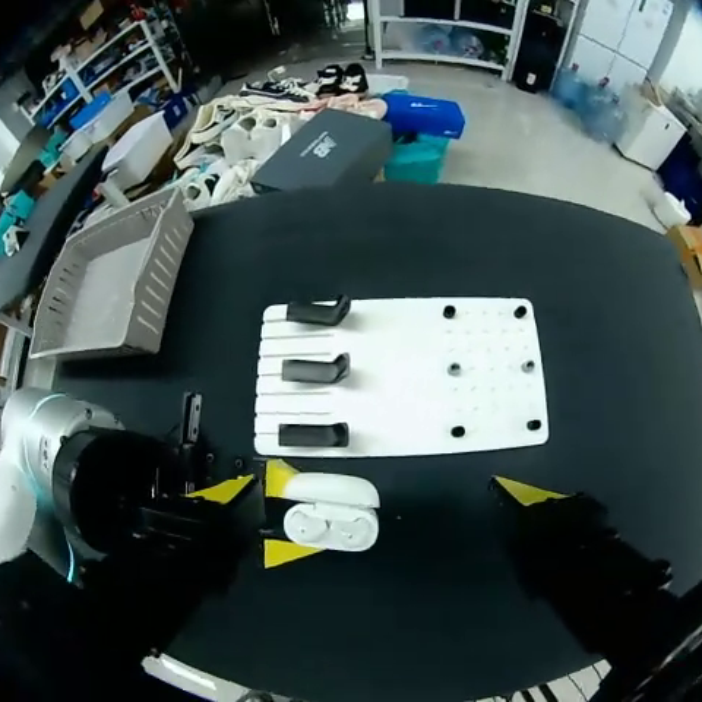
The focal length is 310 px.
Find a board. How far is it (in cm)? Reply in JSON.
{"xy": [399, 378], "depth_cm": 29.9}
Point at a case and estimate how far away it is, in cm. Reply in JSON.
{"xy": [329, 524], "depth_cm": 14.2}
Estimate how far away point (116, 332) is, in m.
0.352
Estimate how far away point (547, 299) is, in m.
0.320
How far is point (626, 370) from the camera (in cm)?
29.2
